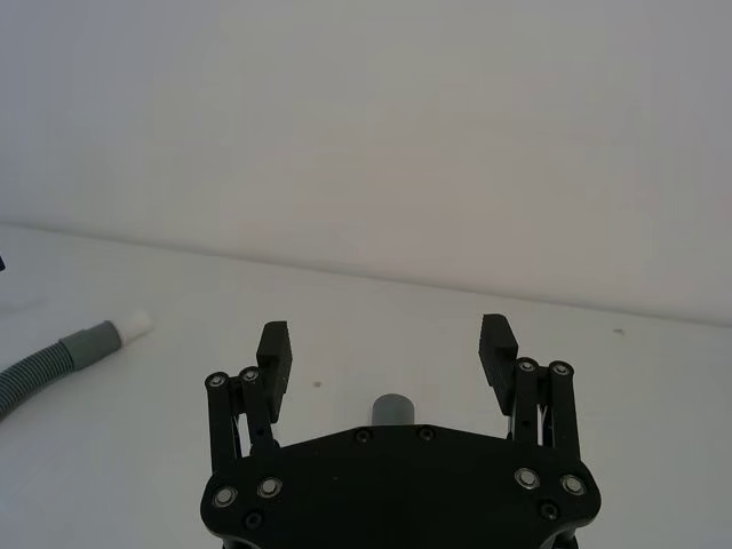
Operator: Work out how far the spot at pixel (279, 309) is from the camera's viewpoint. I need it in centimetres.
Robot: The camera is 45.5 centimetres from the spot at pixel (279, 309).
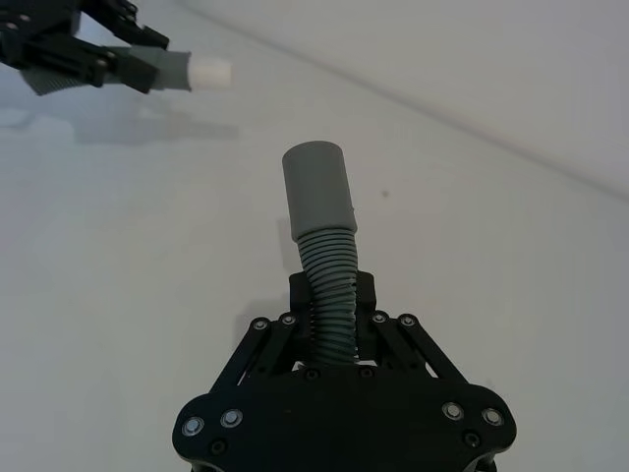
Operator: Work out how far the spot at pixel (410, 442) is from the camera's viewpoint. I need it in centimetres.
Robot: The camera is 9.6 centimetres from the spot at pixel (410, 442).
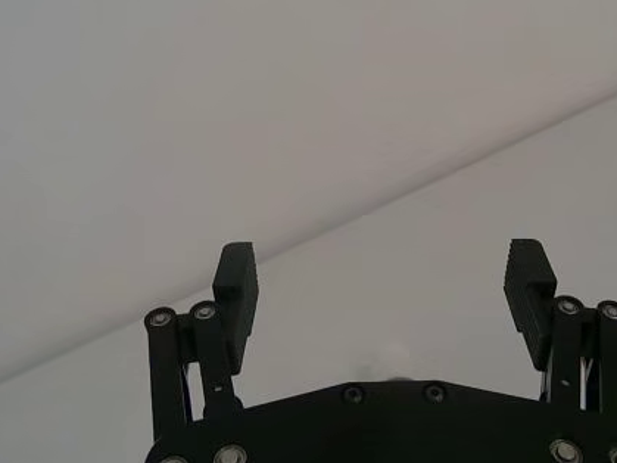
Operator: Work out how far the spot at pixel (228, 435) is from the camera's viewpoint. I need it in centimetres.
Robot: The camera is 11.2 centimetres from the spot at pixel (228, 435).
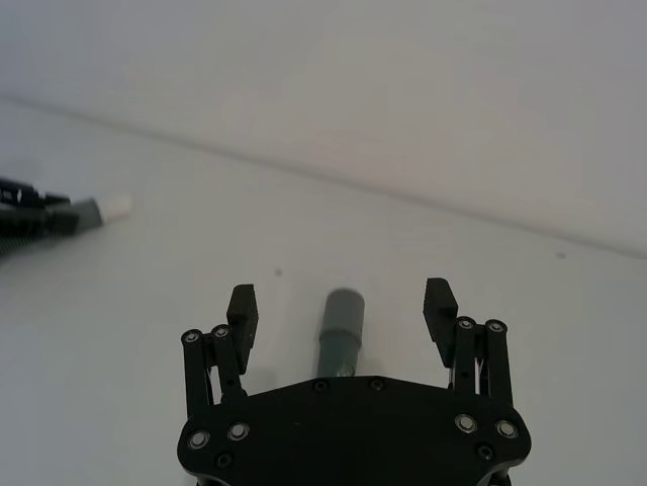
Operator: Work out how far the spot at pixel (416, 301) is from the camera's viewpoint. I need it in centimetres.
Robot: The camera is 33.3 centimetres from the spot at pixel (416, 301).
